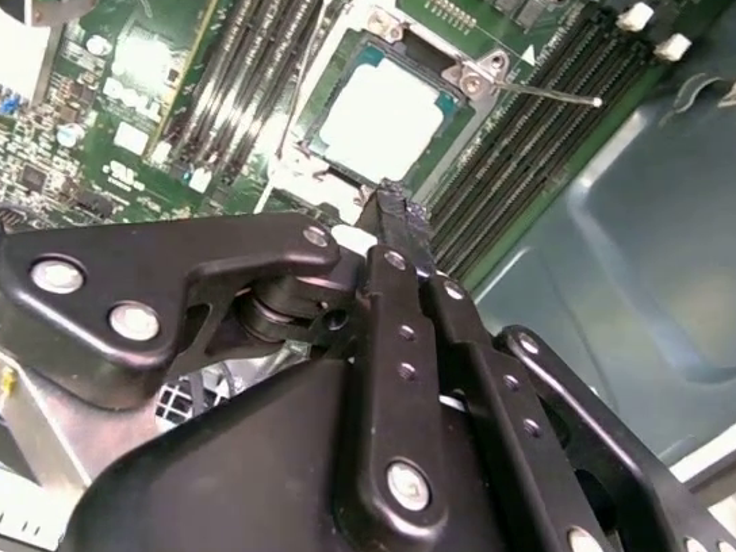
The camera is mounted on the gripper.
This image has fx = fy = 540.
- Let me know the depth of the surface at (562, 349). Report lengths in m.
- 0.209 m.
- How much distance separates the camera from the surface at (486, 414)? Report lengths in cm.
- 8.8 cm.
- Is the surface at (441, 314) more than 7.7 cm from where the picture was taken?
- Yes.
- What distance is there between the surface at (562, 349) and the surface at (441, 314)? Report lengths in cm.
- 11.2 cm.
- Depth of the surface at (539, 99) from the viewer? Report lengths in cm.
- 23.0 cm.
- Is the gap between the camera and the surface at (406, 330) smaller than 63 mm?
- No.
